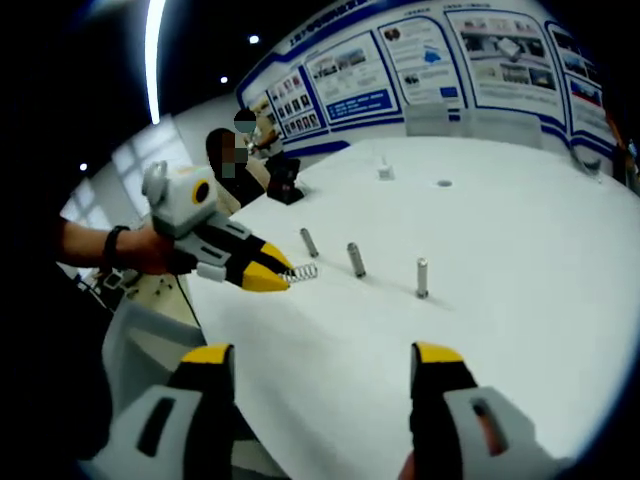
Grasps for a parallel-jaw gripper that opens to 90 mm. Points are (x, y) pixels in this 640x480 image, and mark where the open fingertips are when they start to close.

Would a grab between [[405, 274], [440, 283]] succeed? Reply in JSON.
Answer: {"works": true}

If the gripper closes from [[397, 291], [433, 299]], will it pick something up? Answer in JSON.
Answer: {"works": false, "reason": "misses"}

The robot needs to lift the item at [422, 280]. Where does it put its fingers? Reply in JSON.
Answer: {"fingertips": [[414, 295], [429, 266]]}

